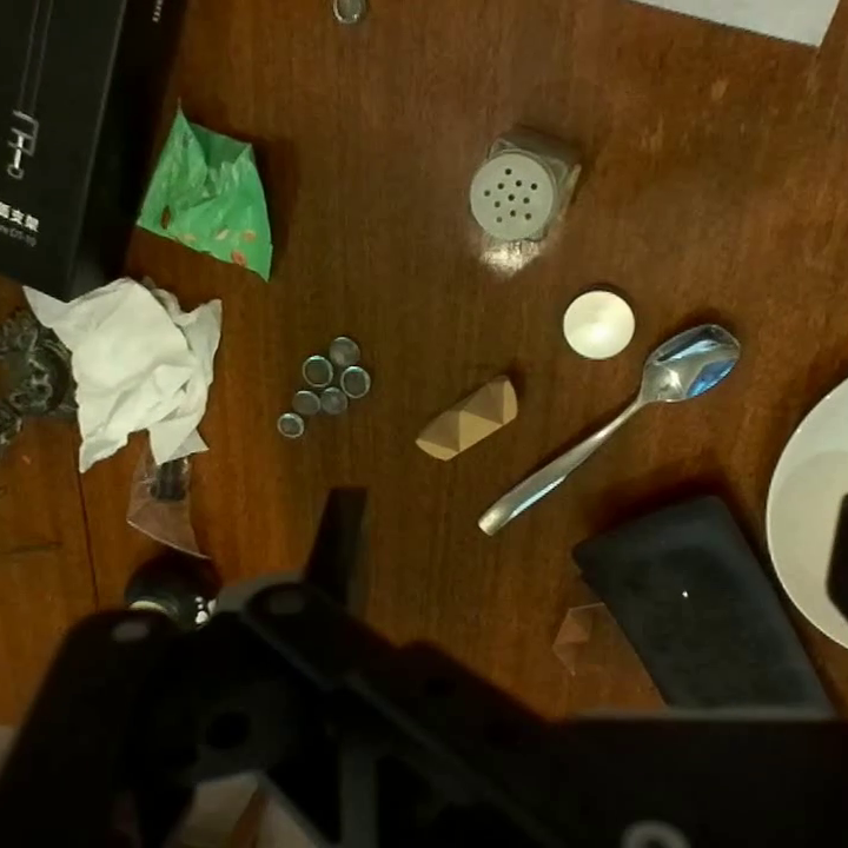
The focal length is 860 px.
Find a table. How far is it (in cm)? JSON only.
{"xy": [734, 212], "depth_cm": 48.2}
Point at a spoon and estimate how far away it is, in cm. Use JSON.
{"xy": [670, 373], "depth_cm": 50.3}
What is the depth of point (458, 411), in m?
0.541
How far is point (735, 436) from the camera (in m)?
0.532
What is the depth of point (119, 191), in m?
0.521
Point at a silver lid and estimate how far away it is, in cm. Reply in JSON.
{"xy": [598, 324], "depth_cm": 51.1}
